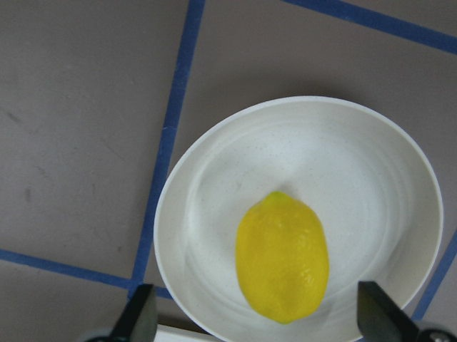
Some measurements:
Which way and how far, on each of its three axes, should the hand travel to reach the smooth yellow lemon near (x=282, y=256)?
right by 0.018 m, up by 0.006 m, forward by 0.033 m
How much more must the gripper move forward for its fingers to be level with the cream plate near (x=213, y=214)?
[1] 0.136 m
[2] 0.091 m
[2]
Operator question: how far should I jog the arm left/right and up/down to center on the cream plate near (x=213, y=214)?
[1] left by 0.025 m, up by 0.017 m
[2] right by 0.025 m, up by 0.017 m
[1]
